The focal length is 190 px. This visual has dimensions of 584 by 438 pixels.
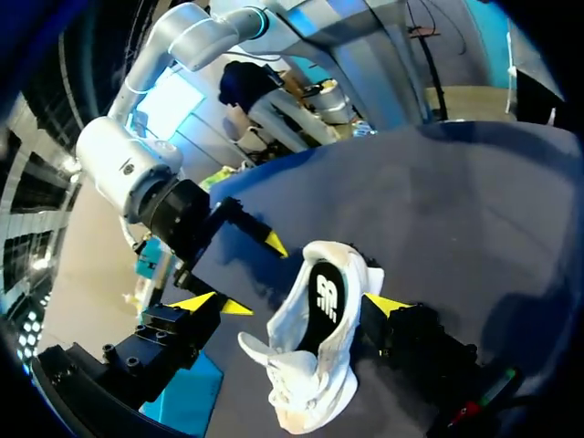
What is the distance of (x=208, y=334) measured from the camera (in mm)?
85

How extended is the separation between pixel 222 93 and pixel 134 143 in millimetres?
1582

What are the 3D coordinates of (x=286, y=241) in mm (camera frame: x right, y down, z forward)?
(-10, 39, 418)

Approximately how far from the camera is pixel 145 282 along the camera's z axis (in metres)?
1.335

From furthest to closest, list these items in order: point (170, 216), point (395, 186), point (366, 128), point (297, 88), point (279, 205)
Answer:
point (297, 88)
point (366, 128)
point (279, 205)
point (395, 186)
point (170, 216)

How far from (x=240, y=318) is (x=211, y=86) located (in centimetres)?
212.9

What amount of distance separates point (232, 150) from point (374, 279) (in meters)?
2.110

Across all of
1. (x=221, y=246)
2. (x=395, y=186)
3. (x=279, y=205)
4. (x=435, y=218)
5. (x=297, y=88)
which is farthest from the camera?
(x=297, y=88)

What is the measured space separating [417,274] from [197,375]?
45.1 centimetres

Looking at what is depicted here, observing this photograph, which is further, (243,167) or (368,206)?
(243,167)

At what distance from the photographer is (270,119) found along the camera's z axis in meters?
1.366

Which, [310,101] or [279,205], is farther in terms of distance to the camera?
[310,101]

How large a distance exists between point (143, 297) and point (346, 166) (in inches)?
72.13

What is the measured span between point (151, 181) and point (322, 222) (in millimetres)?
304

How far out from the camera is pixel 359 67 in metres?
0.456

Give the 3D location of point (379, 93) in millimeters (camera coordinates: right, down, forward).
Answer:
(317, -464, 522)

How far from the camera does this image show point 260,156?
2168mm

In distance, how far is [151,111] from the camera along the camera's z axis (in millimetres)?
1192

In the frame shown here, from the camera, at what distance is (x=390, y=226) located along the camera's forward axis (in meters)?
0.282

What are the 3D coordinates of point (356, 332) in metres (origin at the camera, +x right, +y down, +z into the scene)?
(0.094, 0.156, 0.232)

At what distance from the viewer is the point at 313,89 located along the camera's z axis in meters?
1.637

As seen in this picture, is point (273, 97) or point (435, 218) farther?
point (273, 97)

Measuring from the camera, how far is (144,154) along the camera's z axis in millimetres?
183
